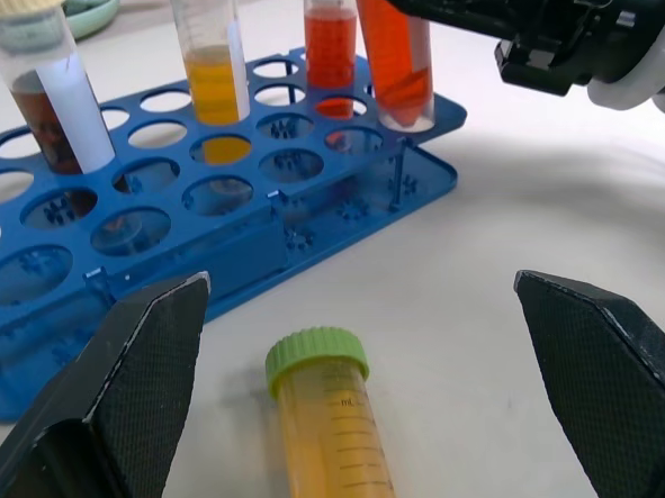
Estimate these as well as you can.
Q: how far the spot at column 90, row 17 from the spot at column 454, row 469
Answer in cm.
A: 50 cm
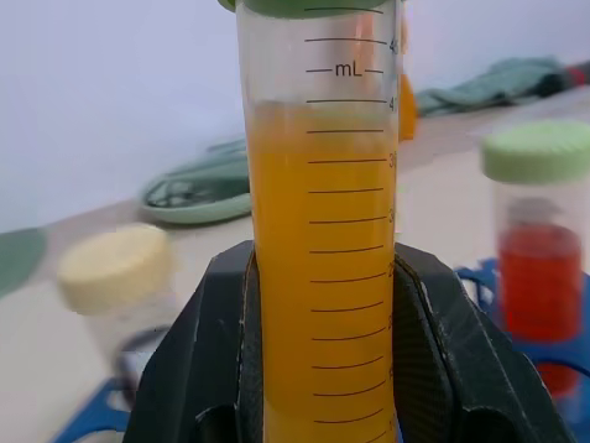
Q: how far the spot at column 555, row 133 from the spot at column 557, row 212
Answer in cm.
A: 3 cm
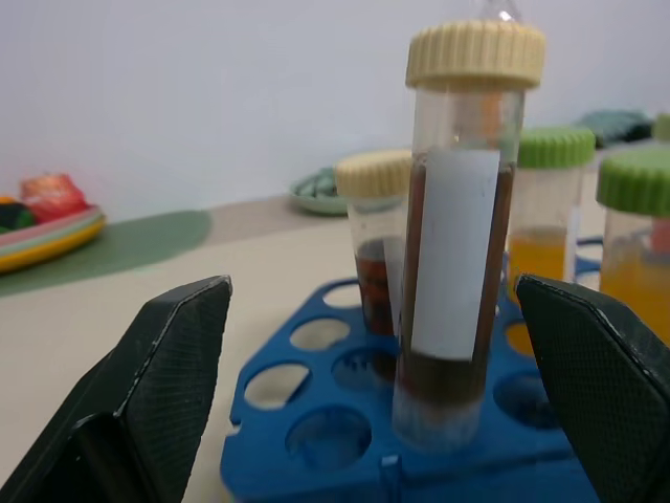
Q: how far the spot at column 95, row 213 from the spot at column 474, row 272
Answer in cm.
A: 58 cm
